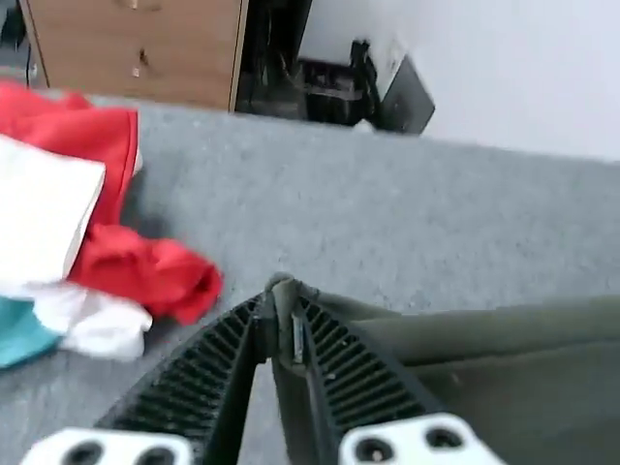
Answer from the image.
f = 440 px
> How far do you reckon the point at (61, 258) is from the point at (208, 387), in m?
0.255 m
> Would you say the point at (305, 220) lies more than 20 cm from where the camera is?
yes
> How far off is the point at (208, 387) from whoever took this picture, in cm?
9.0 cm
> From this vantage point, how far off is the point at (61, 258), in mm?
301 mm
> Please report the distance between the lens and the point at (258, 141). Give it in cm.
55.6 cm
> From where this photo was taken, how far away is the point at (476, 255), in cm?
49.7 cm
